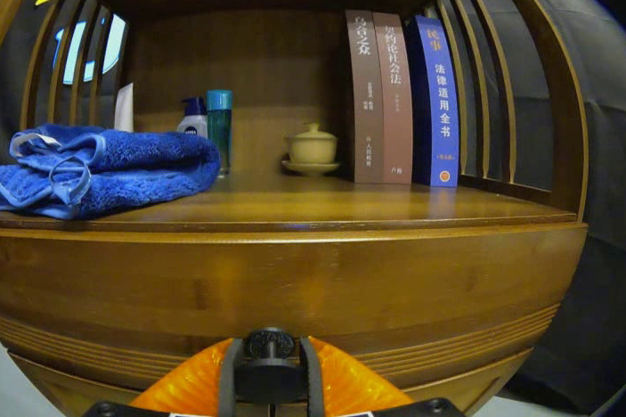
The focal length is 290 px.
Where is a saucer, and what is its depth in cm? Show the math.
Pixel: (312, 169)
Opposite edges: (285, 167), (334, 169)
Apparent span = sqrt((334 - 285)^2 + (169 - 167)^2) = 49 px
Actual span ≈ 6.7 cm
Depth = focal length * actual span / apparent span = 290 * 6.7 / 49 = 39.7 cm
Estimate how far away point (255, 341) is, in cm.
13.0
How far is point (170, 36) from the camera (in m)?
0.398
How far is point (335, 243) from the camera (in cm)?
12.9
